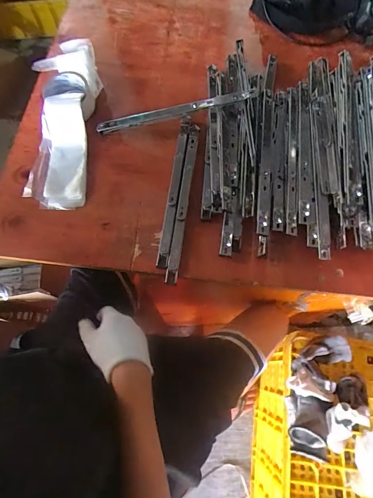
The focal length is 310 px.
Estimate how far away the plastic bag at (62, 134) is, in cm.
57.9
